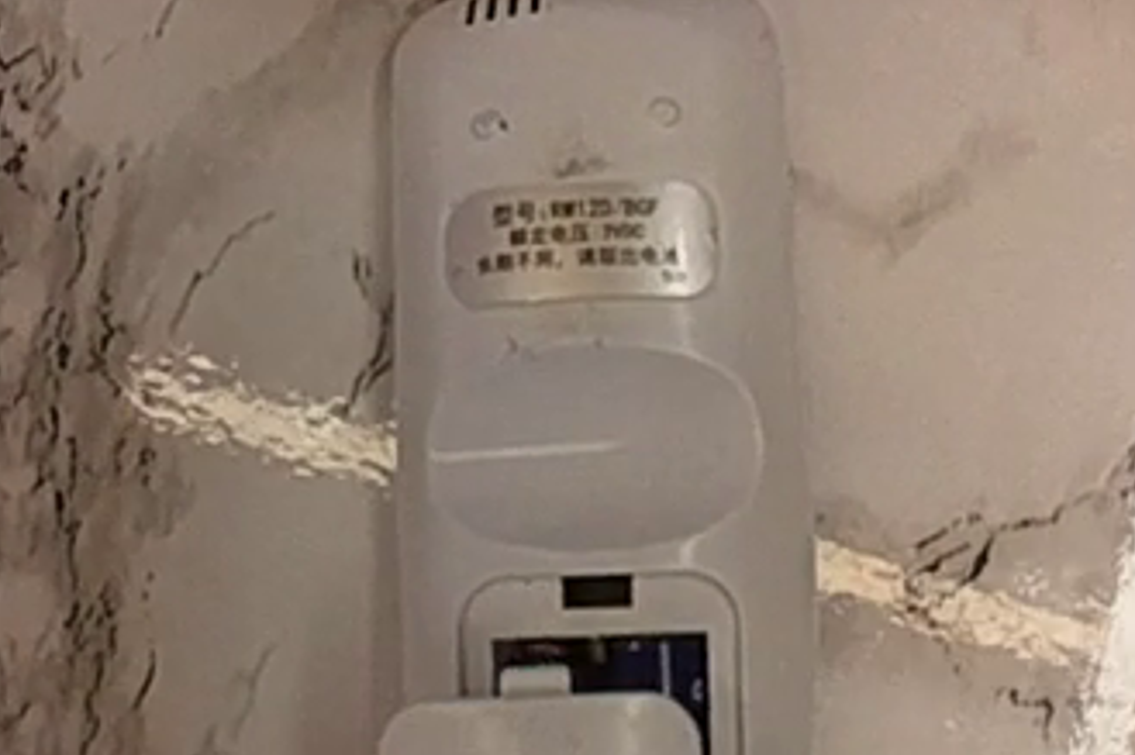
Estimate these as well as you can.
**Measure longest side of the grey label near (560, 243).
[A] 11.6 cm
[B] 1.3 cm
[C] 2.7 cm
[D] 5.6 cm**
C

